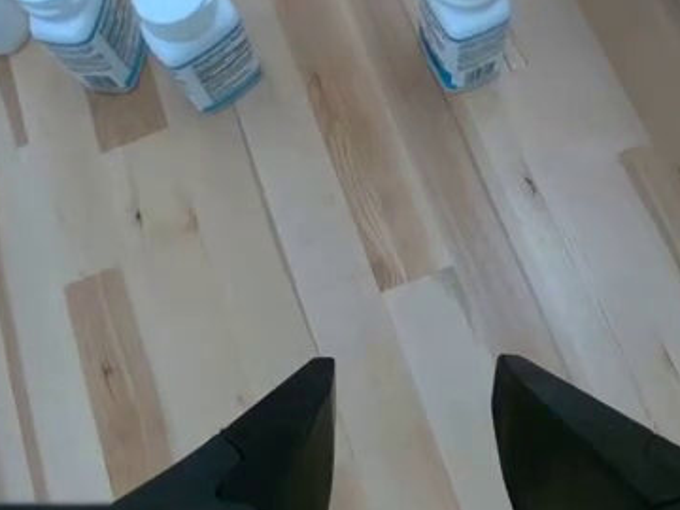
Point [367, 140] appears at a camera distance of 36.9 cm.
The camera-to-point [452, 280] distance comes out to 34.1 cm.
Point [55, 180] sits 38.8 cm from the camera.
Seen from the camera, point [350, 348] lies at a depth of 33.8 cm.
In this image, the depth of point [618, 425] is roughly 7.5 cm.
